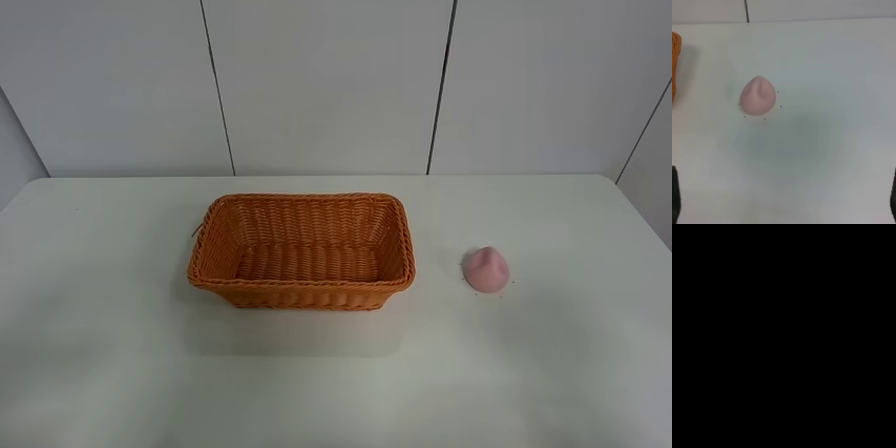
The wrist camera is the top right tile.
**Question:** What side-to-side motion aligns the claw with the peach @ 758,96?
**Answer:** 1.2 inches to the left

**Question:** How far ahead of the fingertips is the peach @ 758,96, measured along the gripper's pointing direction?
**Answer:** About 13.8 inches

